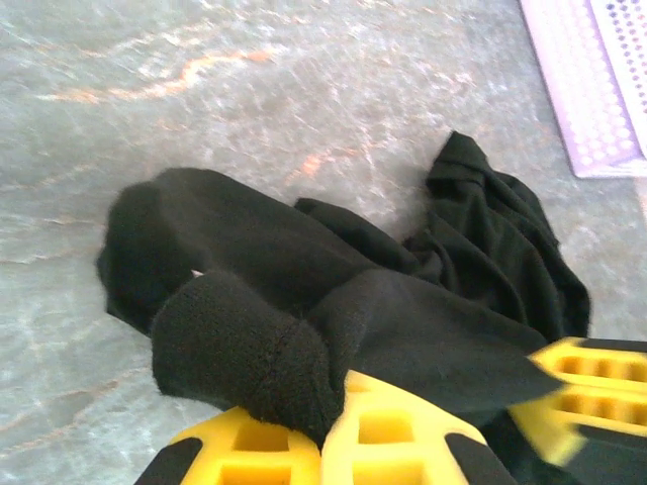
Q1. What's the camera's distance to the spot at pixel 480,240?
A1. 12.9 inches

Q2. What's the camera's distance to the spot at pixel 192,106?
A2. 11.3 inches

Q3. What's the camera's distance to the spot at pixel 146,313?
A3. 8.5 inches

